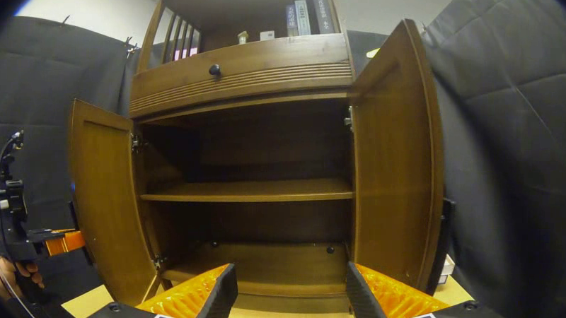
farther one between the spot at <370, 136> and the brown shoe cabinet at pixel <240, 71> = The brown shoe cabinet at pixel <240, 71>
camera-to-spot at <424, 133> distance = 6 inches
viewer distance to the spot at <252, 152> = 32 inches
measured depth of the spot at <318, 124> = 29 inches
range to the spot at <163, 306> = 3 inches
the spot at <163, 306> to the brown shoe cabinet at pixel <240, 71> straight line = 18 inches
